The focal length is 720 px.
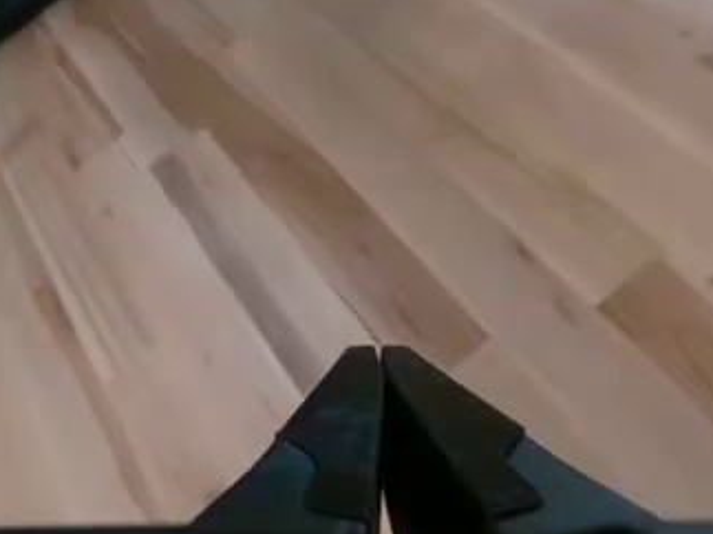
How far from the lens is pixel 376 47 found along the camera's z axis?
449 mm

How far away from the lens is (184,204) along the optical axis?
0.43 m

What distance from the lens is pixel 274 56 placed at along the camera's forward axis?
18.54 inches

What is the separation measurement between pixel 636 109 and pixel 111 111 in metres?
0.34

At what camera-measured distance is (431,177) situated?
1.288ft

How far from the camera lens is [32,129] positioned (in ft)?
1.66

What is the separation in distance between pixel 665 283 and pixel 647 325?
0.073ft

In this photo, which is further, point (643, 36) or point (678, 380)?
point (643, 36)

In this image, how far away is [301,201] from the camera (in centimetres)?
40.8

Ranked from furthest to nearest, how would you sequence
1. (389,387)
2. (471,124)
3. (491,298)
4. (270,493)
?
(471,124)
(491,298)
(389,387)
(270,493)

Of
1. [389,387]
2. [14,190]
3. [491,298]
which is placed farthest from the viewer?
[14,190]

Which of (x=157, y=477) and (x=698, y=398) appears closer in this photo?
(x=698, y=398)

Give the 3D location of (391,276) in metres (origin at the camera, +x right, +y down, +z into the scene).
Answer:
(0.018, 0.005, 0.371)

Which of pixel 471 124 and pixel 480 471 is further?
pixel 471 124

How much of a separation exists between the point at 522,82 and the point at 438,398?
1.150ft

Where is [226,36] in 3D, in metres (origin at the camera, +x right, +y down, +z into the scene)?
(-0.092, -0.162, 0.493)

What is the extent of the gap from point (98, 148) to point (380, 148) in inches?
7.91

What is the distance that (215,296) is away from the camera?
1.295 feet

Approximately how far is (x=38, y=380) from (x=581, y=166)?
0.32 meters

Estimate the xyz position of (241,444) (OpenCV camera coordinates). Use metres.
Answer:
(-0.057, 0.087, 0.351)

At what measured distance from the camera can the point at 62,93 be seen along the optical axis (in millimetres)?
514

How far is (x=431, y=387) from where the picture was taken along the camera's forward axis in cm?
8.9

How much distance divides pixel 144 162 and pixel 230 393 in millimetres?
179
